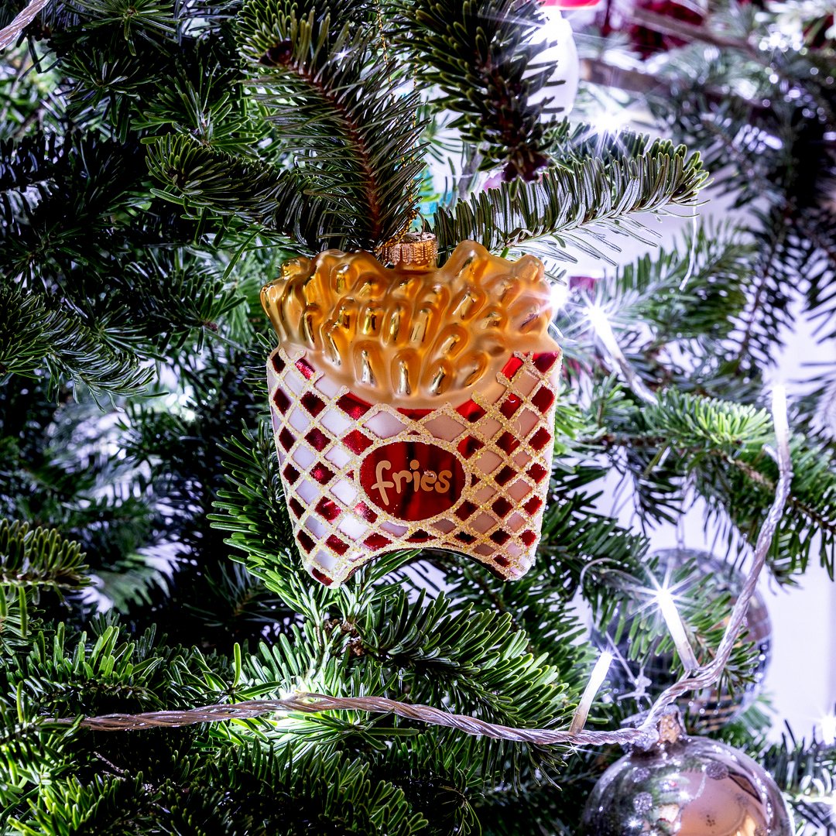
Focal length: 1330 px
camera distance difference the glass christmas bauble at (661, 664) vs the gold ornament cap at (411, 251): 0.163 metres
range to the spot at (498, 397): 0.378 metres
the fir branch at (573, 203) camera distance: 0.394 metres
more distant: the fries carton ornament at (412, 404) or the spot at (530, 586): the spot at (530, 586)
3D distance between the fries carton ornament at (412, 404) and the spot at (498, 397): 0.025 metres
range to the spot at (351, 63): 0.353 metres
